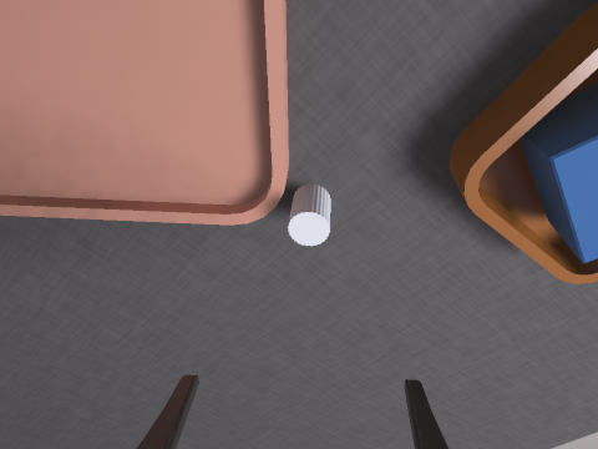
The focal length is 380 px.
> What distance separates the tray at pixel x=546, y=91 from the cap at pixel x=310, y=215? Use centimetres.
Around 10.8 centimetres, point to point.
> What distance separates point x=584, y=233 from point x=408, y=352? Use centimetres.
Around 15.2 centimetres, point to point.
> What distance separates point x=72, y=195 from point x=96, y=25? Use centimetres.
Around 9.0 centimetres, point to point.
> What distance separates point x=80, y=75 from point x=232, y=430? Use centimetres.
Around 30.9 centimetres, point to point.
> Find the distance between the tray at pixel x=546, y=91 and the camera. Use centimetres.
About 13.9 centimetres.
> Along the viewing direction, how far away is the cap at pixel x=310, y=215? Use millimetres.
About 179 millimetres.
